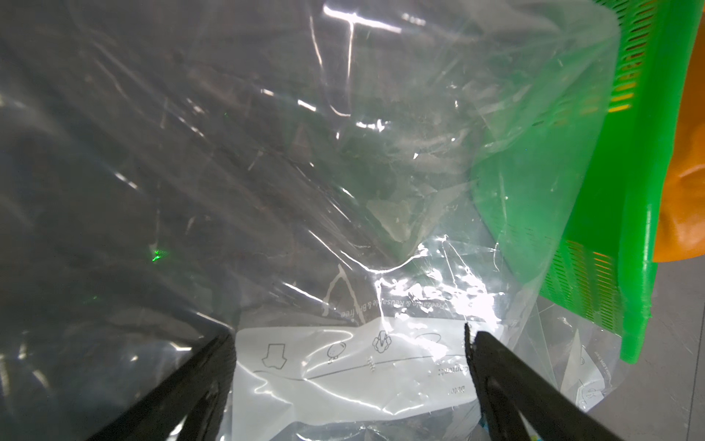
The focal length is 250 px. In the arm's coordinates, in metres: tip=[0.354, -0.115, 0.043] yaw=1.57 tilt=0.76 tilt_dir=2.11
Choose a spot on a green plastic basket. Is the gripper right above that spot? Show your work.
Green plastic basket: at (598, 282)
Going straight down, the gripper lands at: (311, 317)
Gap right in the image ≈ 0.172 m
Gap up in the image ≈ -0.003 m
Image right, in the arm's axes = (cos(yaw), sin(yaw)) = (cos(1.57), sin(1.57)) = (0.001, 1.000)
Image up, in the arm's axes = (-sin(yaw), cos(yaw)) = (-1.000, 0.001)
Move = gap right · image right + gap up · image up = 0.172 · (0.001, 1.000) + (-0.003) · (-1.000, 0.001) = (0.003, 0.172) m
Goal = tip + move = (0.354, -0.115) + (0.003, 0.172) = (0.357, 0.057) m
Length of the move = √(0.003² + 0.172²) = 0.172 m
Lined up (within 0.02 m)? 0.172 ≥ 0.02, so no
